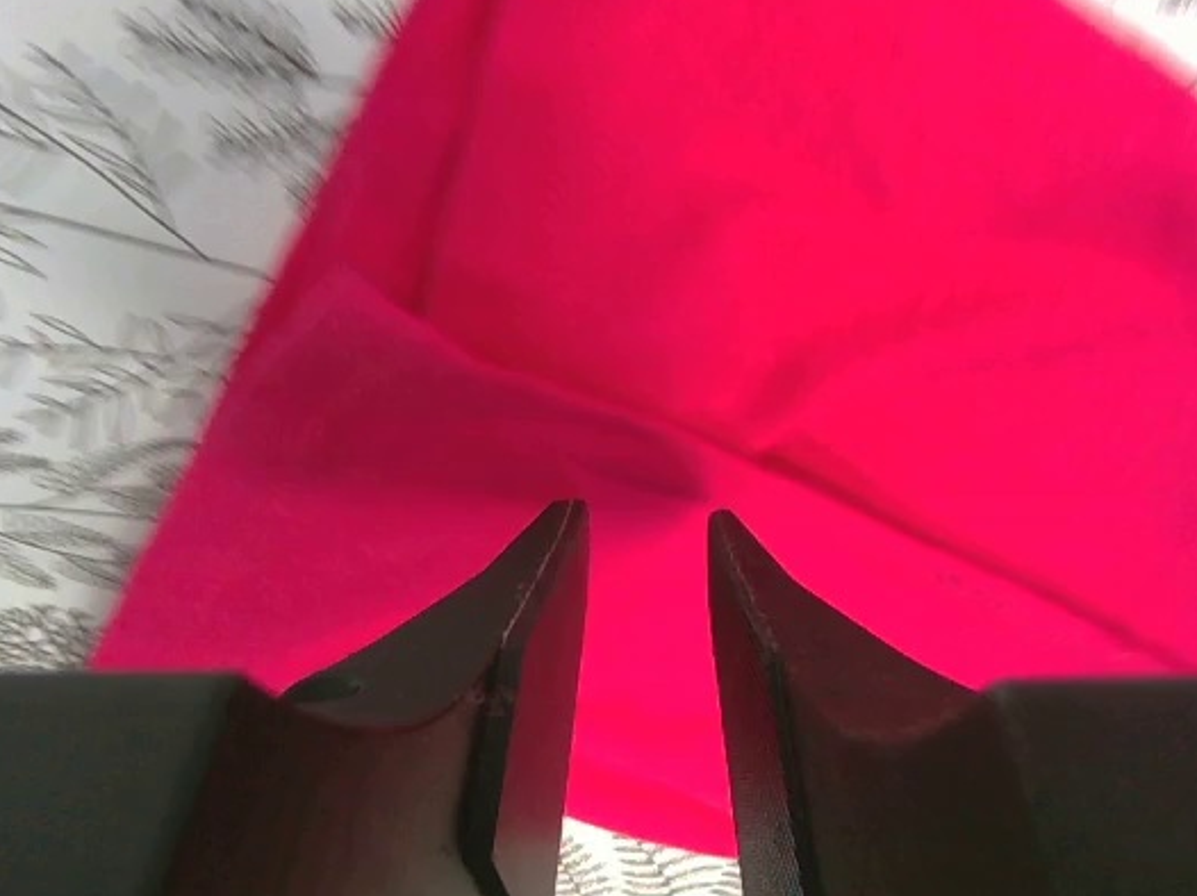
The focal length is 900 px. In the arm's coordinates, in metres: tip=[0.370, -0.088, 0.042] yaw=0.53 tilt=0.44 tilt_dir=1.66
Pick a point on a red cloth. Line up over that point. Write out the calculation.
Red cloth: at (740, 196)
Going straight down, the gripper lands at: (619, 459)
Gap right in the image ≈ 0.021 m
Gap up in the image ≈ 0.048 m
Image right, in the arm's axes = (cos(yaw), sin(yaw)) = (cos(0.53), sin(0.53)) = (0.863, 0.506)
Image up, in the arm's axes = (-sin(yaw), cos(yaw)) = (-0.506, 0.863)
Move = gap right · image right + gap up · image up = 0.021 · (0.863, 0.506) + 0.048 · (-0.506, 0.863) = (-0.006, 0.052) m
New position = tip + move = (0.370, -0.088) + (-0.006, 0.052) = (0.364, -0.036) m
Distance to move = √((-0.006)² + 0.052²) = 0.052 m
Lined up already (within 0.02 m)? 0.052 ≥ 0.02, so no
